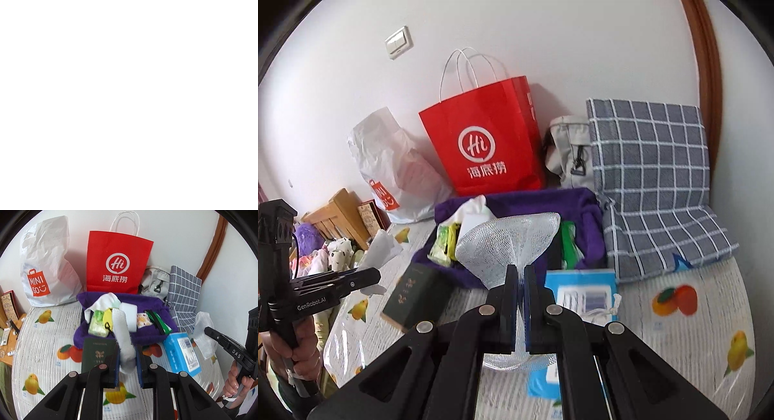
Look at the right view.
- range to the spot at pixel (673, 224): 11 inches.
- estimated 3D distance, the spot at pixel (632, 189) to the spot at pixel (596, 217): 3 inches.
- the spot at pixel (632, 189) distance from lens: 12 inches.
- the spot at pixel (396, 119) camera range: 19 inches.
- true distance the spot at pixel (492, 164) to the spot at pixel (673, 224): 16 inches.
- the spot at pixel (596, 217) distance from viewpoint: 13 inches.
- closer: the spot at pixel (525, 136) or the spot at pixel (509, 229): The spot at pixel (509, 229).
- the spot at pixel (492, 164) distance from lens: 17 inches.
